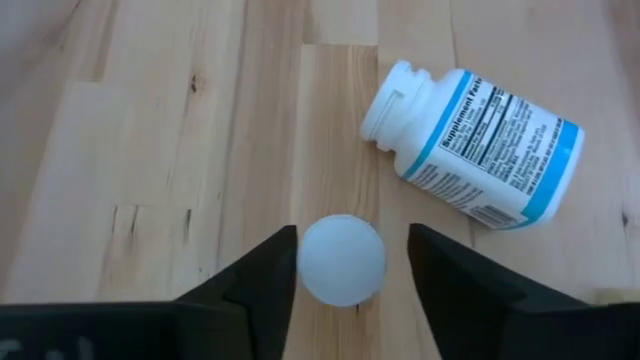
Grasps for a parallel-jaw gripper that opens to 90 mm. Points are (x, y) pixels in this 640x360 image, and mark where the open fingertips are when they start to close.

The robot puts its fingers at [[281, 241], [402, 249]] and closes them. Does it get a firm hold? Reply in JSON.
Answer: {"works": true}

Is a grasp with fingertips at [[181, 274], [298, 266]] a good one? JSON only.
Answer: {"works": false, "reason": "finger_hits_object"}

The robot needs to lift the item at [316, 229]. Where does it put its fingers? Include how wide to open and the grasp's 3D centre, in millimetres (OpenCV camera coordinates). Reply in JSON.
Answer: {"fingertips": [[282, 266], [399, 261]], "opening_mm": 44, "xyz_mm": [7, 30, 123]}

